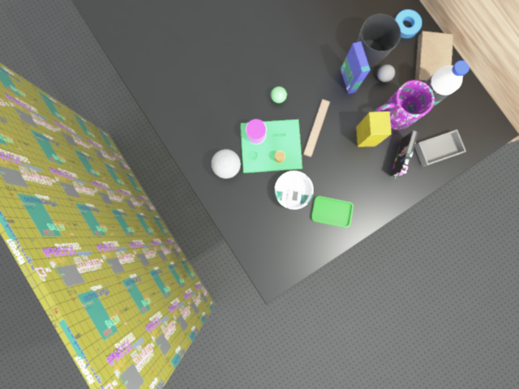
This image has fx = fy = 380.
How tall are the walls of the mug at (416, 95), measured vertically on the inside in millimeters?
109 millimetres

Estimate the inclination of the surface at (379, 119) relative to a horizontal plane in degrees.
0 degrees

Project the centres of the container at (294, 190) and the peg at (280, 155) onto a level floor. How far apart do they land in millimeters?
91 millimetres

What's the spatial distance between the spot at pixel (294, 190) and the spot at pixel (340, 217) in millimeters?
135 millimetres

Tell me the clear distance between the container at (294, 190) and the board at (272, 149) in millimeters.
13 millimetres

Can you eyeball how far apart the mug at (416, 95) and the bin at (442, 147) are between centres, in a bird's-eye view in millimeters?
136 millimetres

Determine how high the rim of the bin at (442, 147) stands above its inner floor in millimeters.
28 millimetres

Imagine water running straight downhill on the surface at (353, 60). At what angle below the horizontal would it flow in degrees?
90 degrees

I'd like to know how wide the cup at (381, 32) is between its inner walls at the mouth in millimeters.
92 millimetres

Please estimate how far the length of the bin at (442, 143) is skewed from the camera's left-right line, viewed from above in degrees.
19 degrees

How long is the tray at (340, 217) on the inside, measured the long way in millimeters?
91 millimetres

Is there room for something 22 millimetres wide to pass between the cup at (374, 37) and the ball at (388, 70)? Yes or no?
No

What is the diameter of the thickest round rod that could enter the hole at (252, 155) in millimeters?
24 millimetres

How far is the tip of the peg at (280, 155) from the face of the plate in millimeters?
30 millimetres

